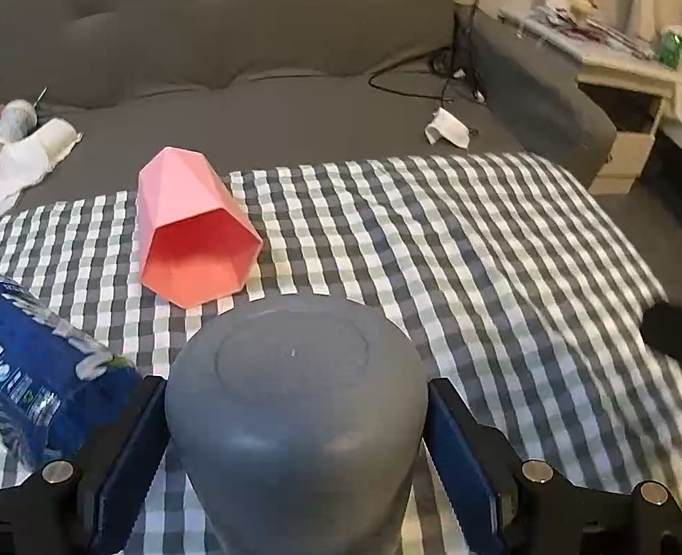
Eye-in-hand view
Q: Give the pixel coordinates of a grey cup.
A: x=294, y=447
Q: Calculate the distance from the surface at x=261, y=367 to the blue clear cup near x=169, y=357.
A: I don't see a blue clear cup.
